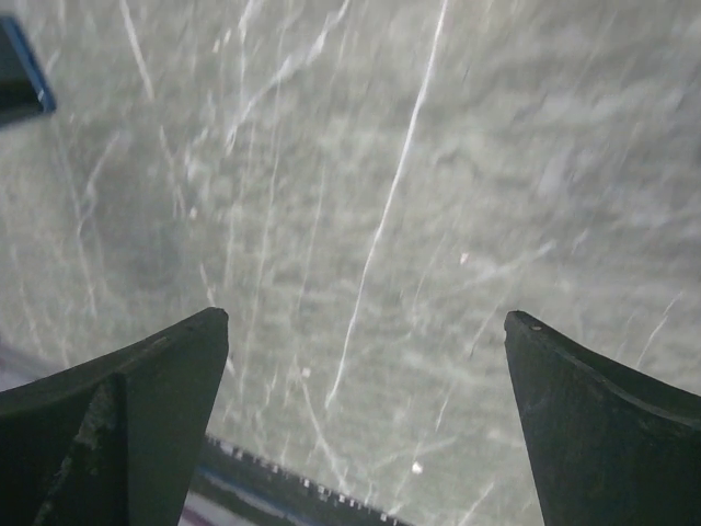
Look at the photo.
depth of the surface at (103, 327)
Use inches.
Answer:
I'd estimate 20.3 inches.
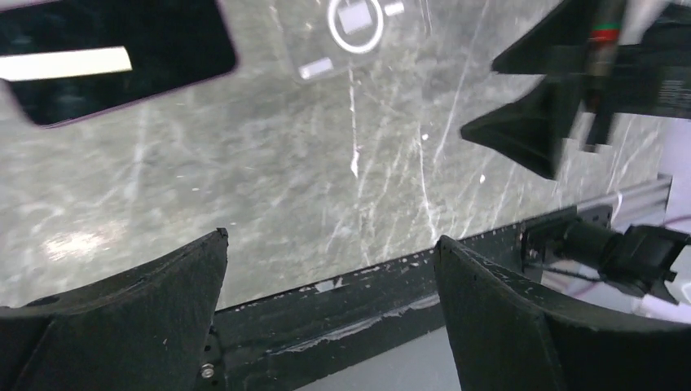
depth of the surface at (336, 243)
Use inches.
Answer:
I'd estimate 14.3 inches.
